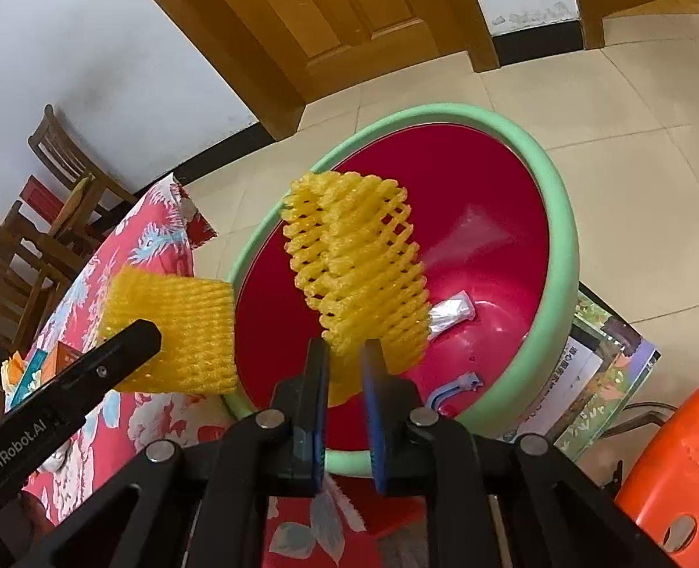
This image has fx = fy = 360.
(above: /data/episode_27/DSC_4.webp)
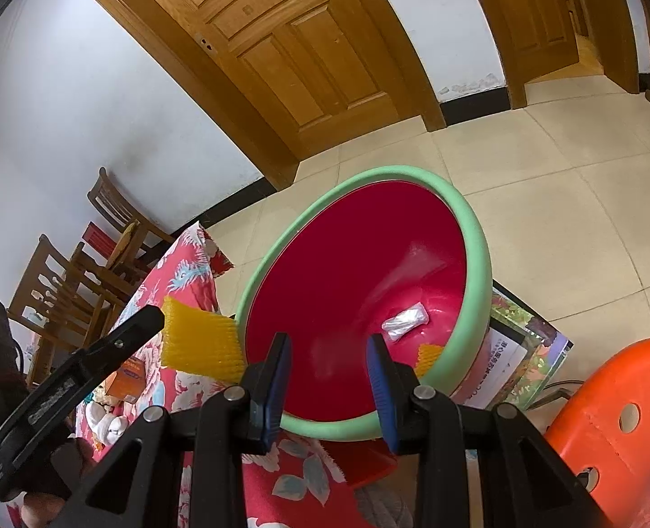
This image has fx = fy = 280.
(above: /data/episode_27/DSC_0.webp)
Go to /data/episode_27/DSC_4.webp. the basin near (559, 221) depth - 5.6in.
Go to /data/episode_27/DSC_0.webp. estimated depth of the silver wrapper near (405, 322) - 16.1in.
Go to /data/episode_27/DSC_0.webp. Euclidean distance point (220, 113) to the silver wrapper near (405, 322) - 50.7in.
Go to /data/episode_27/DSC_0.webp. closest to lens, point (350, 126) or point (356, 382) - Point (356, 382).
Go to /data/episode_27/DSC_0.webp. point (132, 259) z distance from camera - 59.3in.
